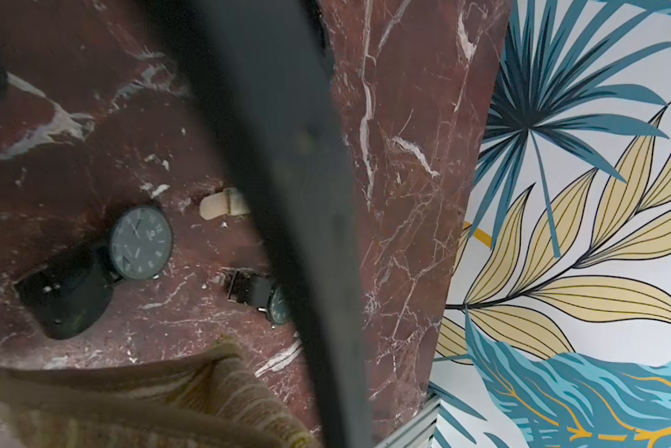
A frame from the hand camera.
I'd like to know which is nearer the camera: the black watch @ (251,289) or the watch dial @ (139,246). The watch dial, I think.
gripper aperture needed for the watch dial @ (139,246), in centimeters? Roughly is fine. About 3 centimeters, judging by the image.
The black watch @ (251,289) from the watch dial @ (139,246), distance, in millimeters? Looks like 80 millimeters.
